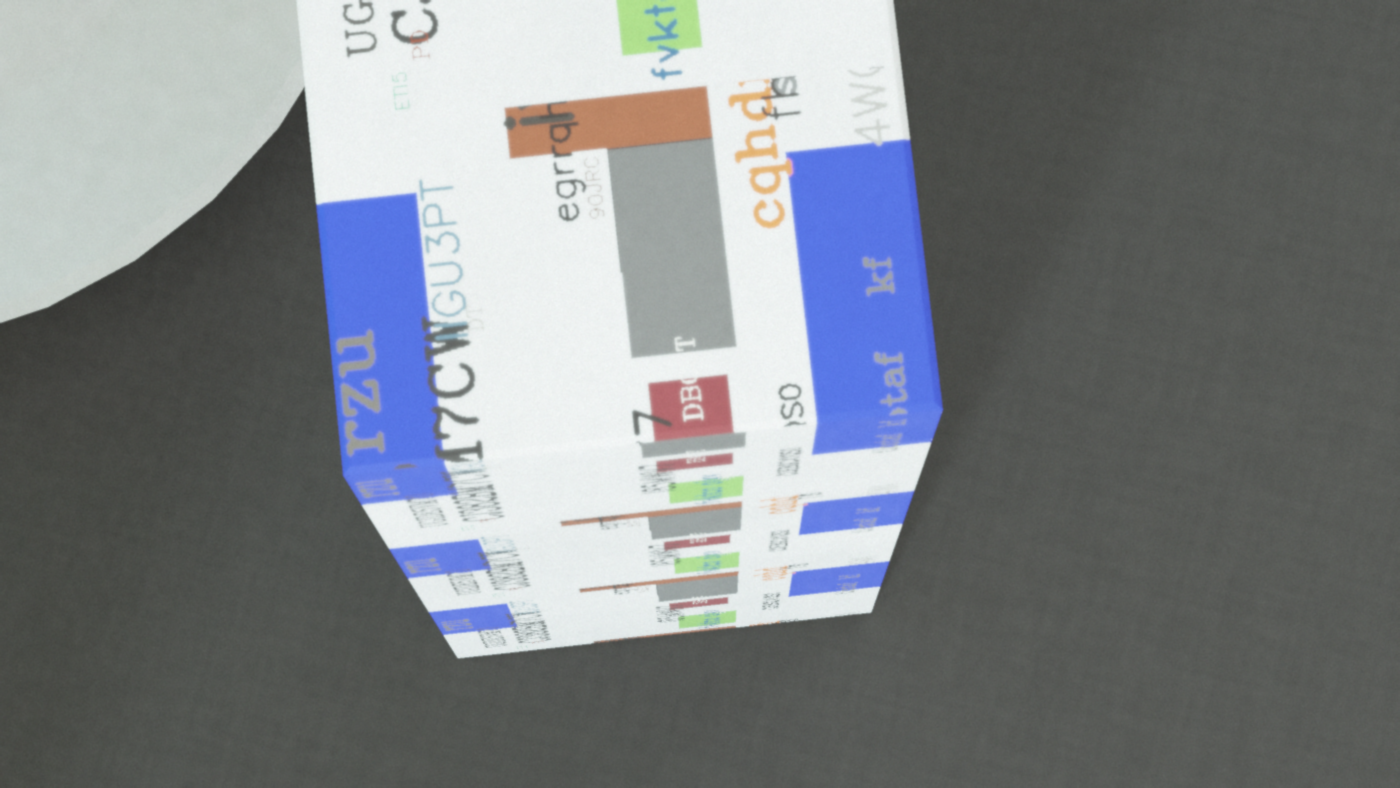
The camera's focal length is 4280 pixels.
- the box @ column 622, row 306 camera depth: 47.6 centimeters.
- depth to point column 758, row 229: 47.7 centimeters.
- camera depth of point column 236, row 545: 69.1 centimeters.
- distant one of point column 1157, row 183, point column 503, row 526: Point column 1157, row 183.
- distance from camera to point column 906, row 615: 68.9 centimeters.
